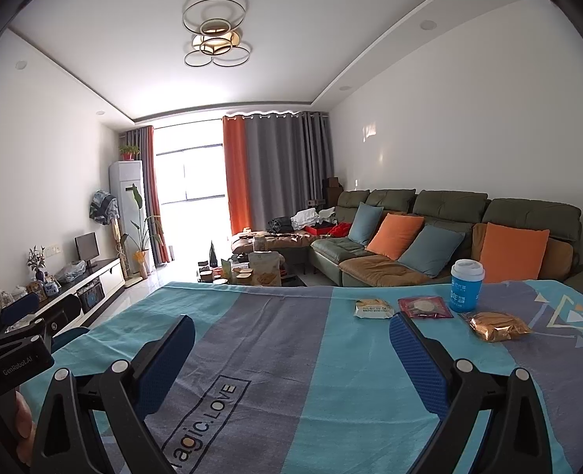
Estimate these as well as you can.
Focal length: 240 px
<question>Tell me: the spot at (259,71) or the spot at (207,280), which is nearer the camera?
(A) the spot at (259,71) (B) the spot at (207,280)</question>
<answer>B</answer>
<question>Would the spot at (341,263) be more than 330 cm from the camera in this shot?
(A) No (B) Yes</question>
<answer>A</answer>
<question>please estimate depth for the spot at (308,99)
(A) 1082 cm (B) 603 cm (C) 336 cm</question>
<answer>C</answer>
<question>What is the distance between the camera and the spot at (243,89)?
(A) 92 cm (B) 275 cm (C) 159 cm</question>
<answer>B</answer>
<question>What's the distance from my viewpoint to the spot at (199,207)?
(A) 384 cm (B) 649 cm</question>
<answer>A</answer>
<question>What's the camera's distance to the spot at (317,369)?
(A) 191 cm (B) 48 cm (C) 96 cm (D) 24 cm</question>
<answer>D</answer>
